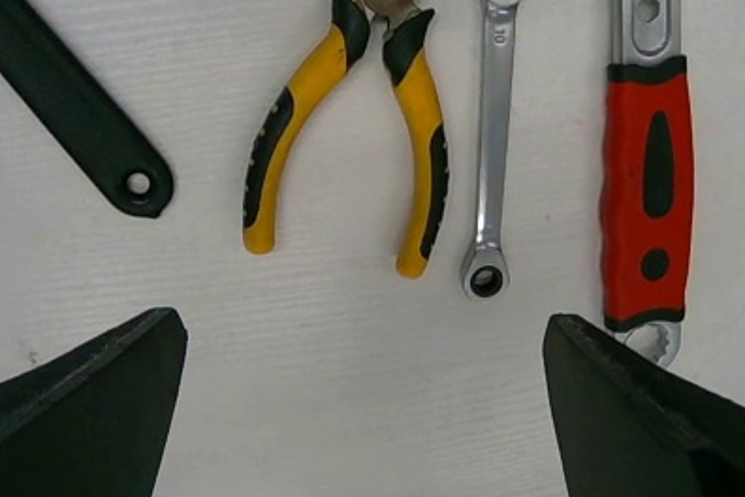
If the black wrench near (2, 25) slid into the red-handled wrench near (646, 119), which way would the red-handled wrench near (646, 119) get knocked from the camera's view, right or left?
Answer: Right.
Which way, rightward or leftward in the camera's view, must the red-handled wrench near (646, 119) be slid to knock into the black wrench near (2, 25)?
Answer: Leftward.
